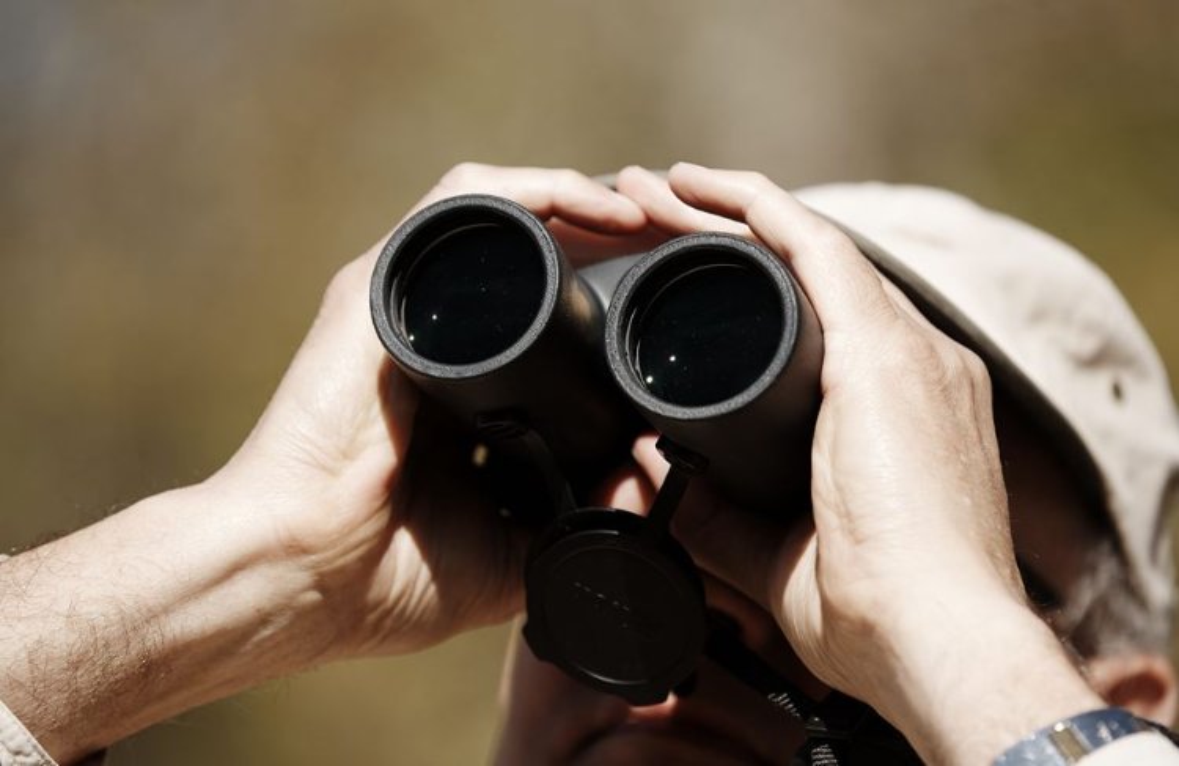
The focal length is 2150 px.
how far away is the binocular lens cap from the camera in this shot About 55.8 centimetres from the camera.
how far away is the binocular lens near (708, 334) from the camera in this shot About 52.4 centimetres from the camera.
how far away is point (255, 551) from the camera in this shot About 56.5 centimetres from the camera.
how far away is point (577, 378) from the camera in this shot About 54.6 centimetres from the camera.
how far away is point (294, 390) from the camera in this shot About 57.7 centimetres from the camera.
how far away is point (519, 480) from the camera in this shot About 60.3 centimetres from the camera.
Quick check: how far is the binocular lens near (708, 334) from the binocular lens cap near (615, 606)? Just about 8.1 centimetres.
